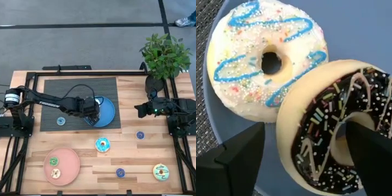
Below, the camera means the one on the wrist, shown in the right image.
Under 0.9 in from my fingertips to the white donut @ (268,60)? Nope.
